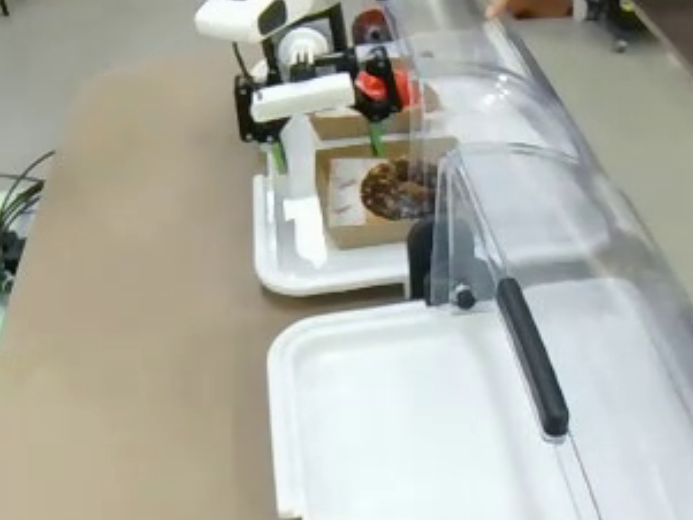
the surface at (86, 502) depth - 56.4 centimeters
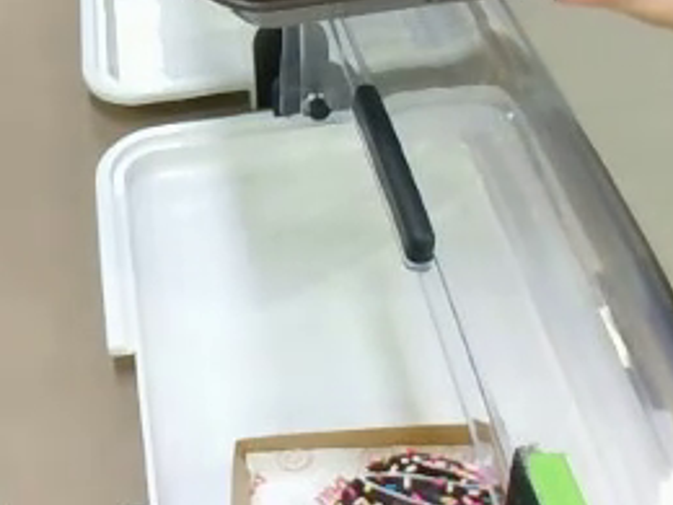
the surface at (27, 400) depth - 52.4 centimeters
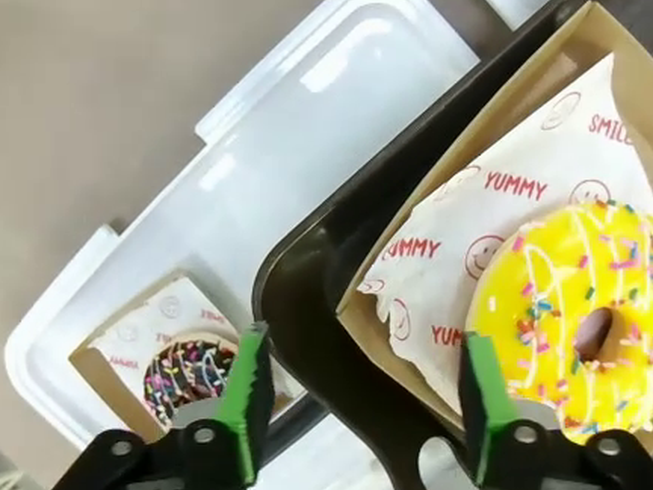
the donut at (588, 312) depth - 15.0 centimeters
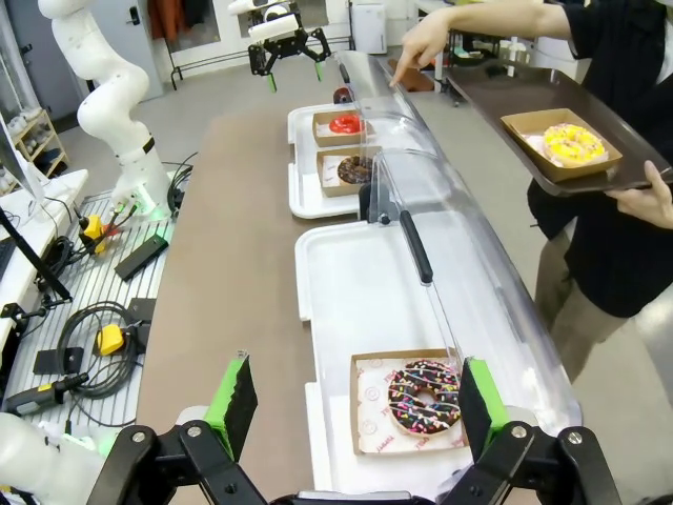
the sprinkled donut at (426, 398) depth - 41.8 centimeters
